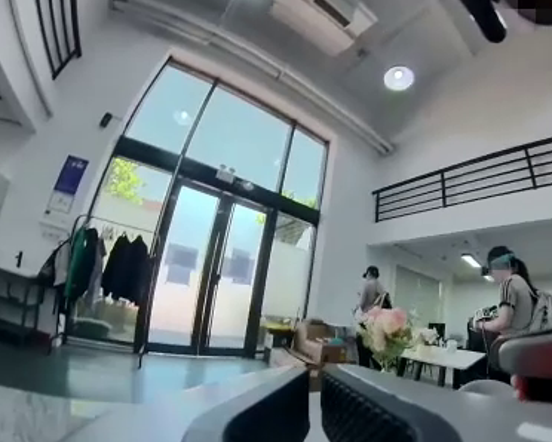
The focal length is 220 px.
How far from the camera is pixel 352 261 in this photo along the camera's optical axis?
4.289 metres

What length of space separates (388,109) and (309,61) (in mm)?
2279

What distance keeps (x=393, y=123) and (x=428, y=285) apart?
4898mm

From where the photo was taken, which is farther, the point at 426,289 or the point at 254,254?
the point at 426,289

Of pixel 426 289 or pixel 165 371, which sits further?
pixel 426 289

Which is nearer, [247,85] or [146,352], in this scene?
[146,352]

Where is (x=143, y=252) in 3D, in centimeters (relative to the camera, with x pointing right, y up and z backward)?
(-156.3, -33.1, -250.2)

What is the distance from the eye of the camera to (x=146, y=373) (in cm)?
197.8

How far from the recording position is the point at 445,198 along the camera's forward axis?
3.365 meters

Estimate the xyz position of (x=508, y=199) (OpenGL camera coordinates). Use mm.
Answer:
(3460, 485, -2357)

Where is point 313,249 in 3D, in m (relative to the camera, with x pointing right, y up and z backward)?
(0.718, -0.549, -4.228)

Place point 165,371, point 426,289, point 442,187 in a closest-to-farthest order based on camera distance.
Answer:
1. point 165,371
2. point 442,187
3. point 426,289

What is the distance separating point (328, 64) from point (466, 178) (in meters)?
3.675

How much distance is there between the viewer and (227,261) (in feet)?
11.344

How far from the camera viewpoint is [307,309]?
381.4cm

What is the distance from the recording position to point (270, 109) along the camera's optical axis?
4.397 m

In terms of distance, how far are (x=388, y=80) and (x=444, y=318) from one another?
7.299 meters

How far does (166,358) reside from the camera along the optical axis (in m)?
2.594

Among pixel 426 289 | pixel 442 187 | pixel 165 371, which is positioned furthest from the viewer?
pixel 426 289

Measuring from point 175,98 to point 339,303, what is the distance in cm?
460.9

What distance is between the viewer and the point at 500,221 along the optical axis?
238.1 centimetres

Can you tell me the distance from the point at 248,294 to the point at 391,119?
17.631ft

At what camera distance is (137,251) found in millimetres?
2476
